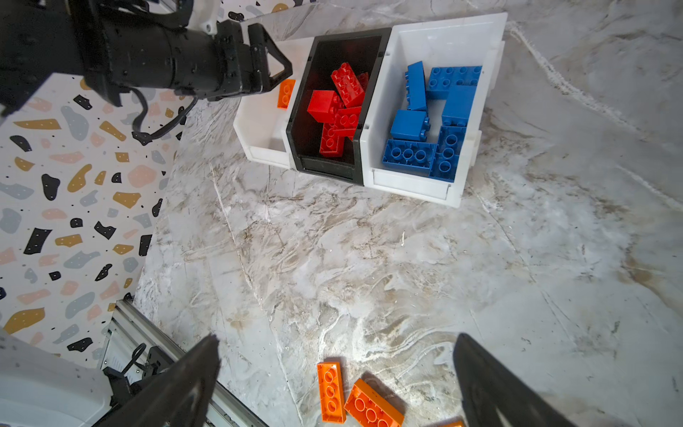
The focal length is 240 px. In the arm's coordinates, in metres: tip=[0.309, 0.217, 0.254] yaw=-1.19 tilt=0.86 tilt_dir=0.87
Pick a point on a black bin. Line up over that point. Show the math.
Black bin: at (359, 48)
Going straight down, the gripper lands at: (425, 301)
Offset right in the picture ≈ -0.045 m
Offset up in the picture ≈ 0.315 m
Picture right, in the arm's axes = (cos(yaw), sin(yaw)) = (cos(-1.19), sin(-1.19)) = (0.372, -0.928)
Picture up, in the arm's axes = (-sin(yaw), cos(yaw)) = (0.928, 0.372)
Move = offset right × picture right + offset up × picture up = -0.045 × (0.372, -0.928) + 0.315 × (0.928, 0.372) = (0.276, 0.159) m
Target = tip + move = (0.309, 0.217) + (0.276, 0.159) = (0.585, 0.376) m
Distance to move = √(0.276² + 0.159²) = 0.319 m
Lined up before the move (within 0.02 m)? 0.319 ≥ 0.02, so no
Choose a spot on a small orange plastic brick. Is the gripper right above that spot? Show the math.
Small orange plastic brick: at (328, 368)
Going straight down, the gripper lands at: (425, 301)
Offset right in the picture ≈ -0.133 m
Offset up in the picture ≈ -0.084 m
Picture right, in the arm's axes = (cos(yaw), sin(yaw)) = (cos(-1.19), sin(-1.19)) = (0.372, -0.928)
Picture up, in the arm's axes = (-sin(yaw), cos(yaw)) = (0.928, 0.372)
Move = offset right × picture right + offset up × picture up = -0.133 × (0.372, -0.928) + (-0.084) × (0.928, 0.372) = (-0.127, 0.092) m
Target = tip + move = (0.309, 0.217) + (-0.127, 0.092) = (0.182, 0.309) m
Distance to move = √((-0.127)² + 0.092²) = 0.157 m
Lined up (within 0.02 m)? 0.157 ≥ 0.02, so no
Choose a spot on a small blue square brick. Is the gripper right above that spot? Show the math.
Small blue square brick: at (411, 125)
Going straight down, the gripper lands at: (425, 301)
Offset right in the picture ≈ 0.010 m, ignoring height (the point only appears left of the landing spot because of the viewpoint)
Offset up in the picture ≈ 0.203 m
Picture right, in the arm's axes = (cos(yaw), sin(yaw)) = (cos(-1.19), sin(-1.19)) = (0.372, -0.928)
Picture up, in the arm's axes = (-sin(yaw), cos(yaw)) = (0.928, 0.372)
Move = offset right × picture right + offset up × picture up = 0.010 × (0.372, -0.928) + 0.203 × (0.928, 0.372) = (0.192, 0.066) m
Target = tip + move = (0.309, 0.217) + (0.192, 0.066) = (0.501, 0.283) m
Distance to move = √(0.192² + 0.066²) = 0.203 m
Lined up (within 0.02 m)? 0.203 ≥ 0.02, so no
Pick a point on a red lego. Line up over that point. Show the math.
Red lego: at (326, 103)
Going straight down, the gripper lands at: (425, 301)
Offset right in the picture ≈ -0.101 m
Offset up in the picture ≈ 0.256 m
Picture right, in the arm's axes = (cos(yaw), sin(yaw)) = (cos(-1.19), sin(-1.19)) = (0.372, -0.928)
Picture up, in the arm's axes = (-sin(yaw), cos(yaw)) = (0.928, 0.372)
Move = offset right × picture right + offset up × picture up = -0.101 × (0.372, -0.928) + 0.256 × (0.928, 0.372) = (0.200, 0.189) m
Target = tip + move = (0.309, 0.217) + (0.200, 0.189) = (0.509, 0.406) m
Distance to move = √(0.200² + 0.189²) = 0.275 m
Lined up before the move (within 0.02 m)? 0.275 ≥ 0.02, so no
